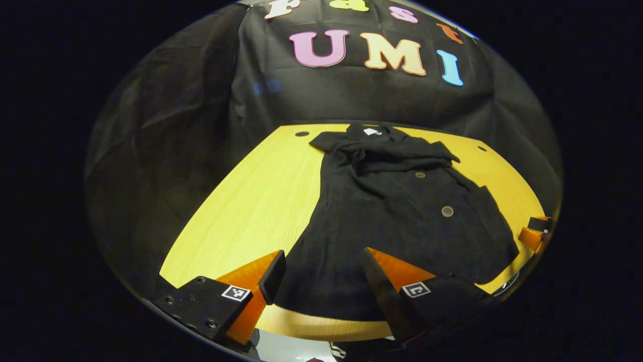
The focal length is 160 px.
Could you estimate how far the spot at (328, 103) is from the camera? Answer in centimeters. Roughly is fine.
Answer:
73 cm.
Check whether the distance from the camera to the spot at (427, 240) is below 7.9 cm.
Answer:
No.
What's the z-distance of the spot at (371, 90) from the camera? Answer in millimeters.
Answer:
649 mm.
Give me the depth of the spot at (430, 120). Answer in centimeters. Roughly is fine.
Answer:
69 cm.
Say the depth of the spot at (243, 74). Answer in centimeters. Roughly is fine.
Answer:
62 cm.
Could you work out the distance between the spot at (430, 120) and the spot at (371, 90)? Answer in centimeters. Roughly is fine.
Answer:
39 cm.
